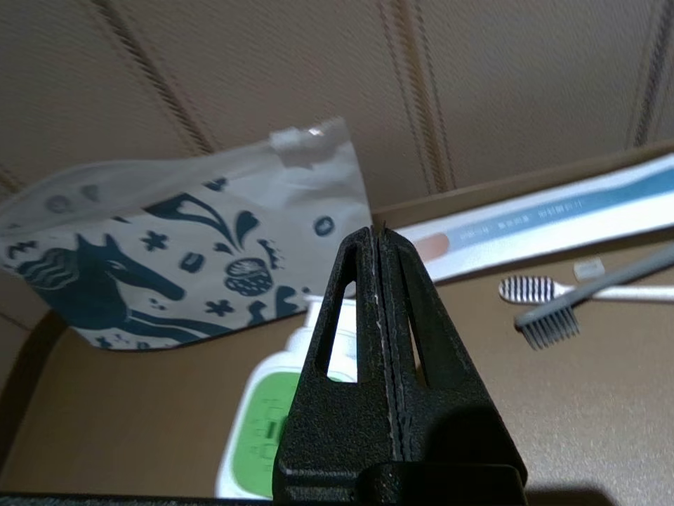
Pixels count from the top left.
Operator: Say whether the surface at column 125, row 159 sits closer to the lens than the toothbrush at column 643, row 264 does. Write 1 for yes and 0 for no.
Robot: 0
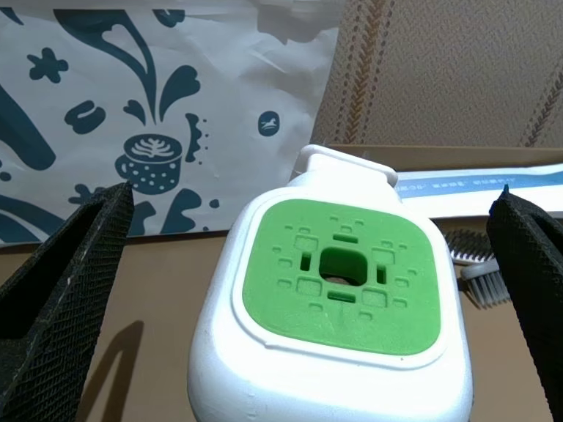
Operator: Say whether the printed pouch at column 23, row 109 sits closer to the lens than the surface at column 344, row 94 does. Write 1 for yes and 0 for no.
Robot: 1
